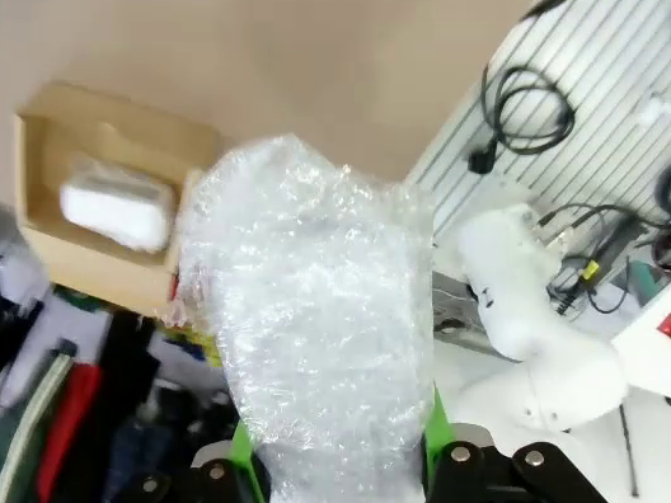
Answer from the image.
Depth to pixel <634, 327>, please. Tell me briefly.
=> Roughly 83.6 cm from the viewpoint.
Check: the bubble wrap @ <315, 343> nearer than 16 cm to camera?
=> yes
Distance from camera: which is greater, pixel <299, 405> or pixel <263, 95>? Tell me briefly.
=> Farther: pixel <263, 95>
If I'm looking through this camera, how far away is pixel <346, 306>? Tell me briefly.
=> Maybe 11.2 cm.
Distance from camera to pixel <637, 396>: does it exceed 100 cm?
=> yes
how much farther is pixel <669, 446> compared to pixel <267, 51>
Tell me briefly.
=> 104.5 cm farther.
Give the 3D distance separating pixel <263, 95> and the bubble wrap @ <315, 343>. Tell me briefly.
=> 45.9 cm or so.
